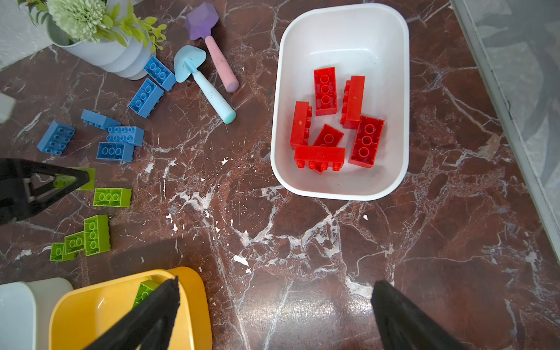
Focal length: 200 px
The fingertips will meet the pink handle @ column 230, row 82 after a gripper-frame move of 0.068 meters to the left, 0.070 meters up and 0.313 meters forward.
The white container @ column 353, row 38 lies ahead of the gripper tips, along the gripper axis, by 0.295 meters.
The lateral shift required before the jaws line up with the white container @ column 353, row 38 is 0.127 meters to the right.
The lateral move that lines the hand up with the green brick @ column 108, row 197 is 0.305 meters to the left.
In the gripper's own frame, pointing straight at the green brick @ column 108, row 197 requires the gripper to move down.
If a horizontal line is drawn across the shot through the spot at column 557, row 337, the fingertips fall above it.
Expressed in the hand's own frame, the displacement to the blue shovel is 0.147 meters to the left, 0.108 meters up and 0.356 meters forward.
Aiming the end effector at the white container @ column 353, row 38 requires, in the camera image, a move up.
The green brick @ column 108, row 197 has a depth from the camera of 0.371 meters.
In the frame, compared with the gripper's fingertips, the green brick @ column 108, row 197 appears higher.
